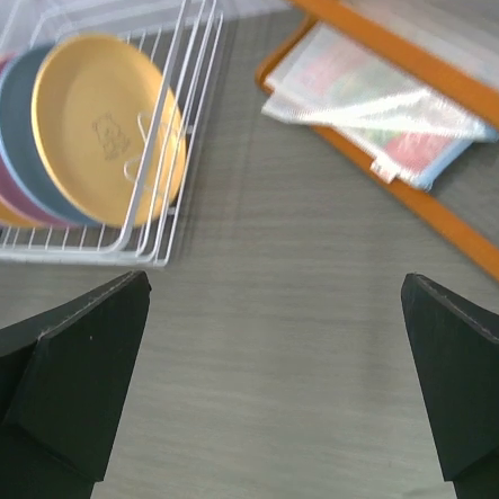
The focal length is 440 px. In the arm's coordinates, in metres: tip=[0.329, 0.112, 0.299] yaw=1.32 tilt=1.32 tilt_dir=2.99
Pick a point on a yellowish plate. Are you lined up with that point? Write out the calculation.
Yellowish plate: at (95, 82)
Spot straight below the gripper: (390, 373)
Gap right in the picture ≈ -0.247 m
Gap up in the picture ≈ 0.275 m
Picture right, in the arm's axes = (cos(yaw), sin(yaw)) = (cos(1.32), sin(1.32)) = (0.248, 0.969)
Picture up, in the arm's axes = (-sin(yaw), cos(yaw)) = (-0.969, 0.248)
Move = gap right · picture right + gap up · picture up = -0.247 · (0.248, 0.969) + 0.275 · (-0.969, 0.248) = (-0.328, -0.171) m
Goal = tip + move = (0.329, 0.112) + (-0.328, -0.171) = (0.001, -0.059) m
Distance to move = √((-0.328)² + (-0.171)²) = 0.370 m
Lined up (within 0.02 m)? 0.370 ≥ 0.02, so no
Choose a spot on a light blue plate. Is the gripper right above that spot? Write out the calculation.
Light blue plate: at (12, 99)
Spot straight below the gripper: (390, 373)
Gap right in the picture ≈ -0.290 m
Gap up in the picture ≈ 0.228 m
Picture right, in the arm's axes = (cos(yaw), sin(yaw)) = (cos(1.32), sin(1.32)) = (0.248, 0.969)
Picture up, in the arm's axes = (-sin(yaw), cos(yaw)) = (-0.969, 0.248)
Move = gap right · picture right + gap up · picture up = -0.290 · (0.248, 0.969) + 0.228 · (-0.969, 0.248) = (-0.293, -0.224) m
Goal = tip + move = (0.329, 0.112) + (-0.293, -0.224) = (0.036, -0.112) m
Distance to move = √((-0.293)² + (-0.224)²) = 0.369 m
Lined up (within 0.02 m)? 0.369 ≥ 0.02, so no
